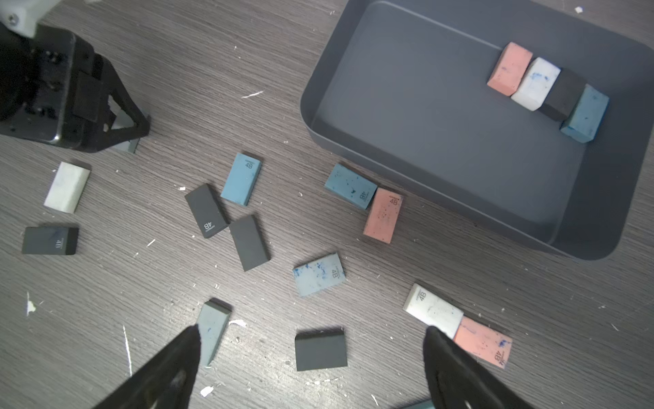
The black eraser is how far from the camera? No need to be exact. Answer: about 8 inches
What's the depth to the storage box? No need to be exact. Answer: about 8 inches
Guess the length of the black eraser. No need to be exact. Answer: about 2 inches
